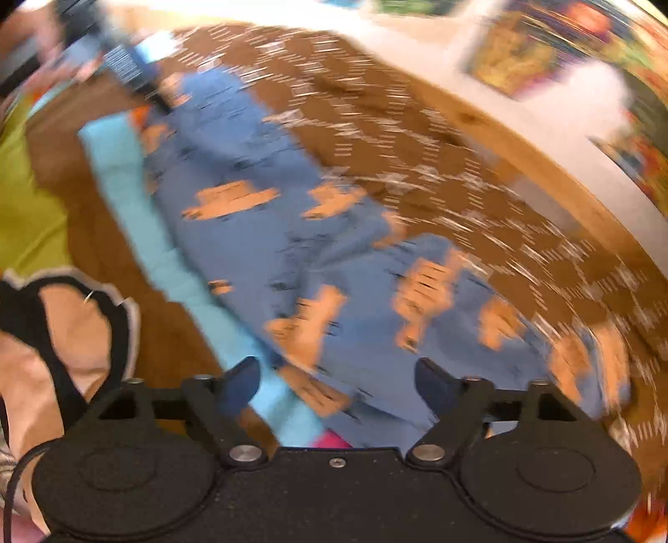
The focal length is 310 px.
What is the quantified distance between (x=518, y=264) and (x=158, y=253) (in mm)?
376

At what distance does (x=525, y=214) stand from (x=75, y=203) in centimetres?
58.8

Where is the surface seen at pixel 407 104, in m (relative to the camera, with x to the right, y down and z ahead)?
(0.114, -0.302, 0.441)

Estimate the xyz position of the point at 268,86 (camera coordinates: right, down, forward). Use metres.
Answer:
(-0.096, -0.278, 0.358)

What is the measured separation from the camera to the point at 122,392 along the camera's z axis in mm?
72

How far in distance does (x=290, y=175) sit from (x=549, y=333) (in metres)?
0.309

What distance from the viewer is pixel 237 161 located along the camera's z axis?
30.3cm

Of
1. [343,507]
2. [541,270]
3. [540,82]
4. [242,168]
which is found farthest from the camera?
[540,82]

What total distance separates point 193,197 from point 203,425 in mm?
260

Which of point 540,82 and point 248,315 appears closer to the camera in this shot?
point 248,315

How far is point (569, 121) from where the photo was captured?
394 millimetres

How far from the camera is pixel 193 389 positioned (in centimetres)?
8.1

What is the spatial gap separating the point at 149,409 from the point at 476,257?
0.322m

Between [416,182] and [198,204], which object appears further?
[416,182]

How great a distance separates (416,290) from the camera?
0.778ft

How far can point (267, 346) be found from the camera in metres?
0.195

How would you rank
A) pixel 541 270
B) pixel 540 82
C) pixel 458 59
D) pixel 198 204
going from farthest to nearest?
pixel 458 59 → pixel 540 82 → pixel 541 270 → pixel 198 204

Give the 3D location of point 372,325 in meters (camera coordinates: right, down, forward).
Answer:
(0.024, 0.026, 0.217)

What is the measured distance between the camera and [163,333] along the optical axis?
18.3cm

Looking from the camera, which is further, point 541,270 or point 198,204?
point 541,270

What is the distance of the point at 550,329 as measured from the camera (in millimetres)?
260

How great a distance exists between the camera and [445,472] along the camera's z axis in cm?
4.9

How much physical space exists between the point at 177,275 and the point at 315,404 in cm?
14.8
